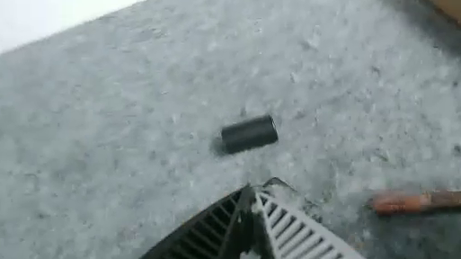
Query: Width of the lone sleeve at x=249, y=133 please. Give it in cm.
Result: I'd estimate 1.8 cm.
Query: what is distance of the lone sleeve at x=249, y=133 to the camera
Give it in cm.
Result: Somewhere near 25.5 cm.
